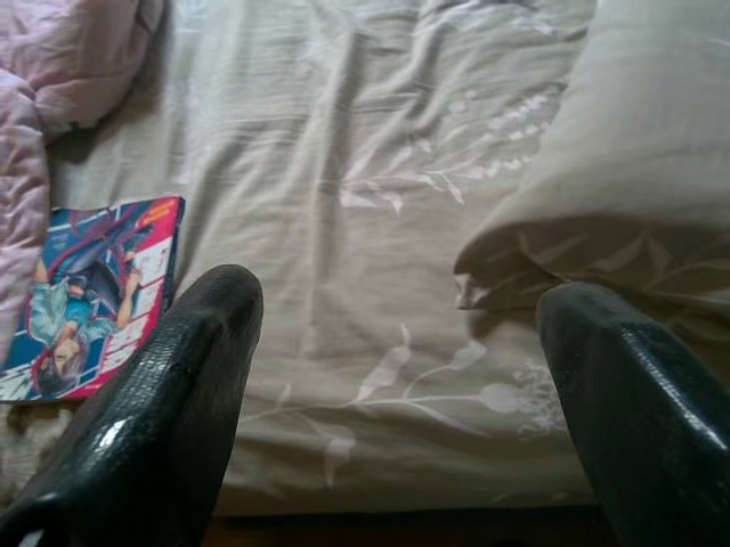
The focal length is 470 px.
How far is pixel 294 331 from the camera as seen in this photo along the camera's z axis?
0.400m

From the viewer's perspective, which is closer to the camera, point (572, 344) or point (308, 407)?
point (572, 344)

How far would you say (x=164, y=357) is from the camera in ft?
0.208

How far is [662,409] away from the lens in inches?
2.43

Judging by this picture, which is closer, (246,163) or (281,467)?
(281,467)

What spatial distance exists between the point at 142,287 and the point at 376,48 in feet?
1.223

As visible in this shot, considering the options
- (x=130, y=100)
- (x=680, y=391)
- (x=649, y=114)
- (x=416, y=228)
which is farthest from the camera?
(x=130, y=100)

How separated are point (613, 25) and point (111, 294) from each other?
510 millimetres

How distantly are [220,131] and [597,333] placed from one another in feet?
1.711

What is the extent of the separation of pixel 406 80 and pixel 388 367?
32.1cm

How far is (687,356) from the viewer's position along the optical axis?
66 mm

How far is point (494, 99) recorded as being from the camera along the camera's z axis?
0.469 m

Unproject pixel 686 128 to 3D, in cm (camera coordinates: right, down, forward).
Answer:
(20.4, -9.2, 28.5)

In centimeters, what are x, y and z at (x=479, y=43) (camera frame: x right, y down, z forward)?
(12.8, -25.7, 50.5)

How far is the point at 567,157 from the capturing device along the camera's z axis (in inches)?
12.20

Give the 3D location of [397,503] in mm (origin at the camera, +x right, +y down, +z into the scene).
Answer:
(28, 196, 387)

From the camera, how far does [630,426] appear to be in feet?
0.225

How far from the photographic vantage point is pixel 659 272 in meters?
0.289

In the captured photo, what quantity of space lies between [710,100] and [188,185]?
0.465 m

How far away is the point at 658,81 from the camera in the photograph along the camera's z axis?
0.308 metres

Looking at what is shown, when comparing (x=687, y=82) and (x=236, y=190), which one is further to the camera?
(x=236, y=190)

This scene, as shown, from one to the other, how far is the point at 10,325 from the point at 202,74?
35.9 cm

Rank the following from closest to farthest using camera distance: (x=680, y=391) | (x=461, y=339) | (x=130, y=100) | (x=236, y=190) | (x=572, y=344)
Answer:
1. (x=680, y=391)
2. (x=572, y=344)
3. (x=461, y=339)
4. (x=236, y=190)
5. (x=130, y=100)
